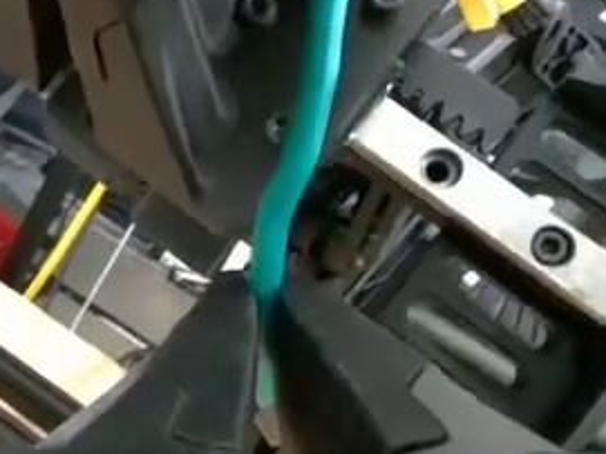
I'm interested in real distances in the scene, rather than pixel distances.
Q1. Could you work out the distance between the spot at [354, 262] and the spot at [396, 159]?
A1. ~21 mm

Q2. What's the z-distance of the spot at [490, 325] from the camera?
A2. ~135 mm

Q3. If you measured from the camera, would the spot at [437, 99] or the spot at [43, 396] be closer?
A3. The spot at [437, 99]

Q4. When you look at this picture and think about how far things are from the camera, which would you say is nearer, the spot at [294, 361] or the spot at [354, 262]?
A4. The spot at [294, 361]

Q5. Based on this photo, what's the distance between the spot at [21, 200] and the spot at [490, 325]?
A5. ~2611 mm

